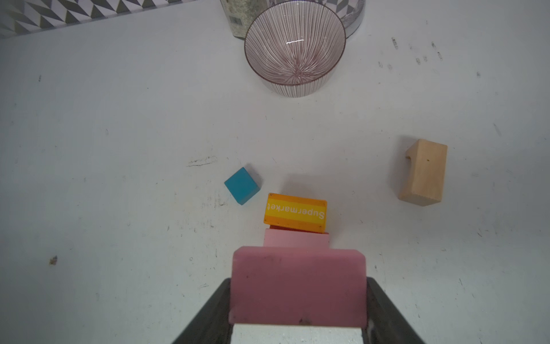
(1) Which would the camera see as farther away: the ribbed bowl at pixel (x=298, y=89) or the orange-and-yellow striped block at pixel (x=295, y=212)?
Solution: ribbed bowl
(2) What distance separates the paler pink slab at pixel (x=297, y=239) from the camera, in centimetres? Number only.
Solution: 16.7
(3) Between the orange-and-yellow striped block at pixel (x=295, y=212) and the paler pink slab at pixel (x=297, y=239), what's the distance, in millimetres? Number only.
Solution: 24
